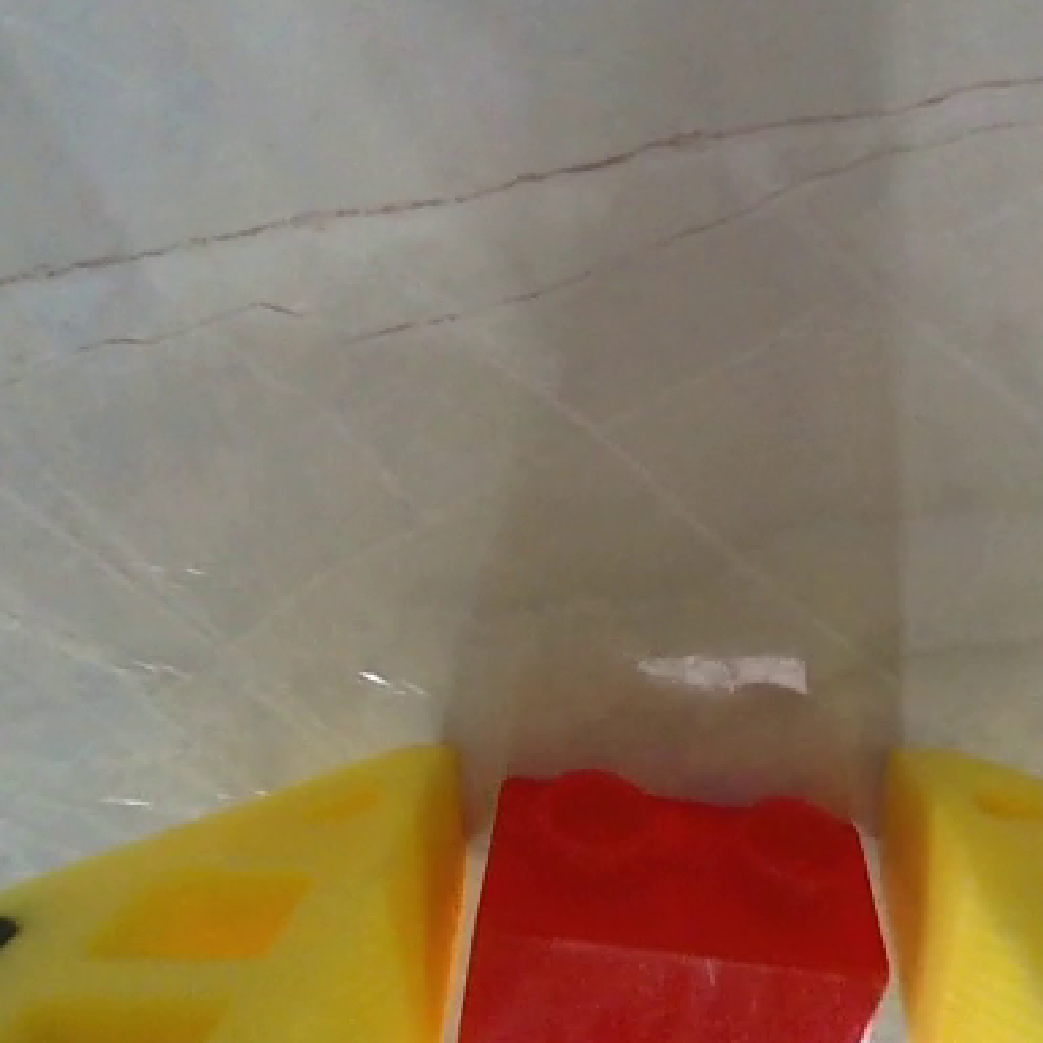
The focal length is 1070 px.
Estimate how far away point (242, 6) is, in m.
0.07
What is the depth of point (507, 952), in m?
0.08
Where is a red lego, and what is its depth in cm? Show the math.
Location: (643, 922)
Endpoints: (478, 911), (873, 911)
Size in the image = 873 - 478 = 395 px
Actual size ~ 3.1 cm
Distance = focal length * actual size / size in the image = 1070 * 3.1 / 395 = 8.4 cm
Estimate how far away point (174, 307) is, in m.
0.07
